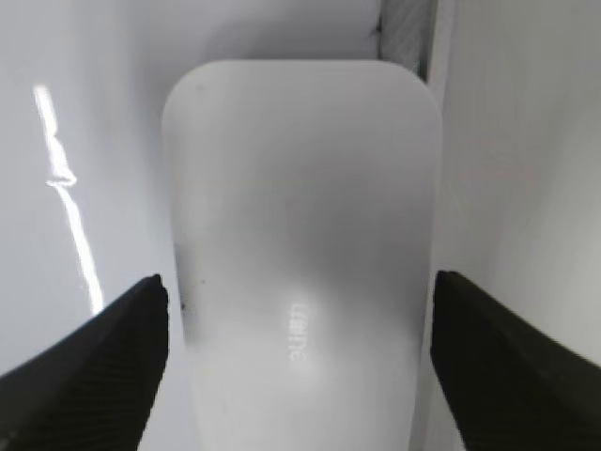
| distance from camera to pixel x=164, y=231 | 0.16 m |
| pixel x=181, y=75 distance from lens | 0.14 m |
| depth gap pixel x=439, y=27 vs pixel x=500, y=433 | 0.05 m |
| sensor-to-pixel x=16, y=191 distance | 0.16 m |
